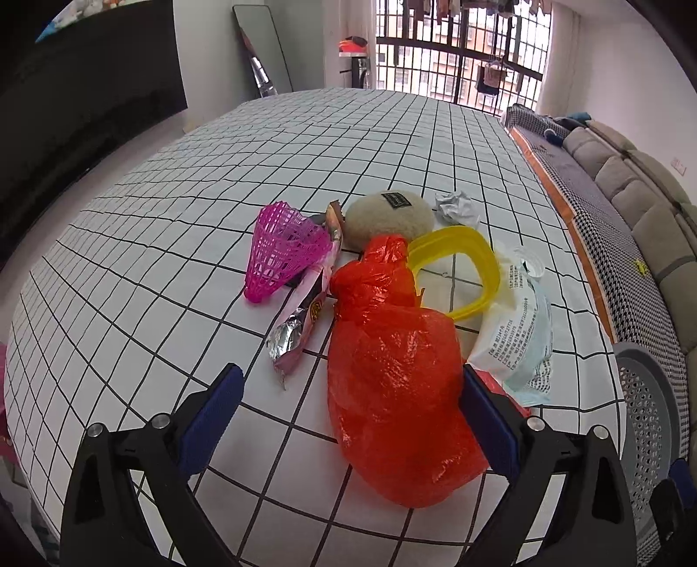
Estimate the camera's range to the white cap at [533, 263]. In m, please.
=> 0.22 metres
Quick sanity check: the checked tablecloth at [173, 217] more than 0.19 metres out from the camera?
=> yes
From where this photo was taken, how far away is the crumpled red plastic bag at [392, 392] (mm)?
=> 90 millimetres
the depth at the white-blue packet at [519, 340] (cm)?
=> 12 centimetres
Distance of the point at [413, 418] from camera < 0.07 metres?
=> no
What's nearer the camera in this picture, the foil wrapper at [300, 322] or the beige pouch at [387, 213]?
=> the foil wrapper
